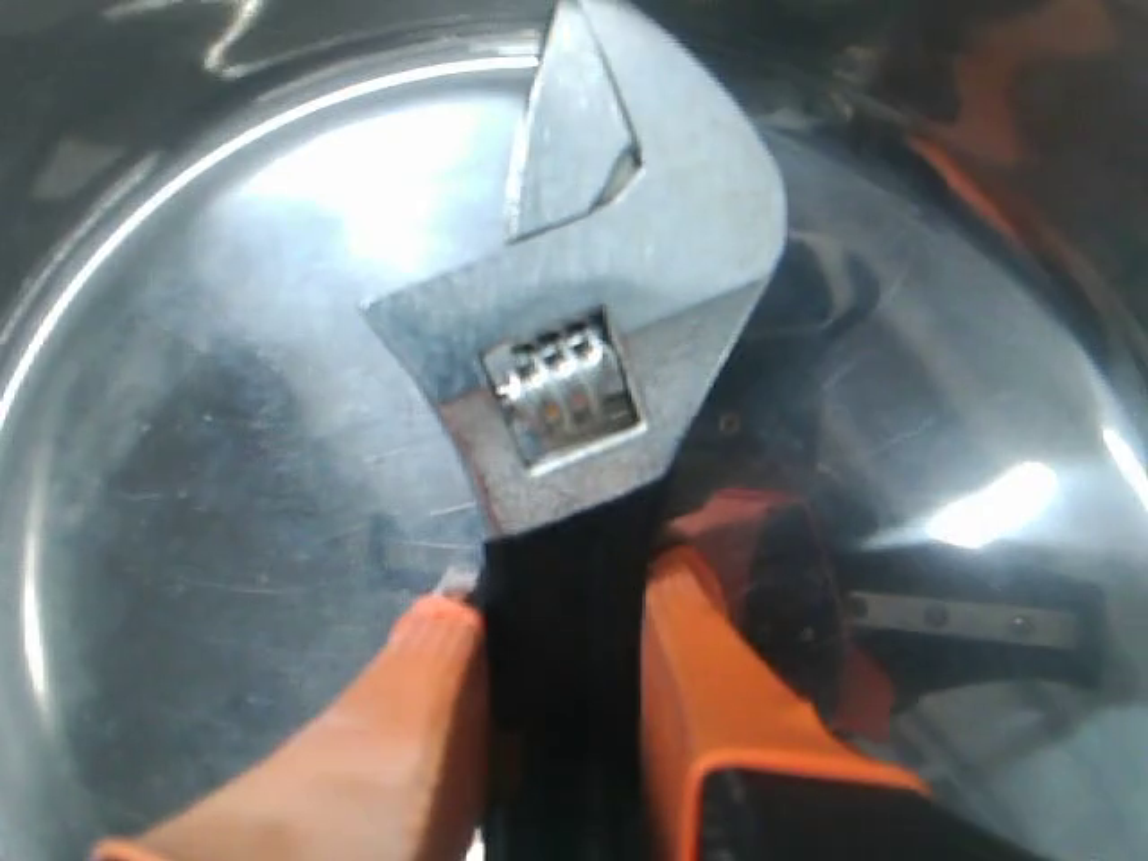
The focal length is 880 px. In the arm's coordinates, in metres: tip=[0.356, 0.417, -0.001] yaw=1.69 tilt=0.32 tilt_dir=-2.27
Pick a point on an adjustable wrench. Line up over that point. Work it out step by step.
Adjustable wrench: at (574, 359)
Going straight down, the gripper lands at: (567, 628)
Offset right in the image ≈ 0.004 m
Offset up in the image ≈ 0.038 m
Image right, in the arm's axes = (cos(yaw), sin(yaw)) = (cos(1.69), sin(1.69)) = (-0.119, 0.993)
Image up, in the arm's axes = (-sin(yaw), cos(yaw)) = (-0.993, -0.119)
Move = offset right × image right + offset up × image up = 0.004 × (-0.119, 0.993) + 0.038 × (-0.993, -0.119) = (-0.038, -0.001) m
Goal = tip + move = (0.356, 0.417) + (-0.038, -0.001) = (0.318, 0.416) m
Distance to move = √((-0.038)² + (-0.001)²) = 0.038 m
Lined up before the move (within 0.02 m)? 0.038 ≥ 0.02, so no
